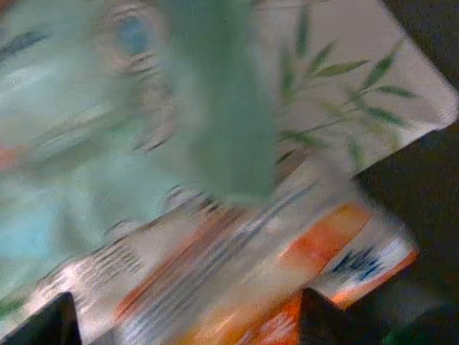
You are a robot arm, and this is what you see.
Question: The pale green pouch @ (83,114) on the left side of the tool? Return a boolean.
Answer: True

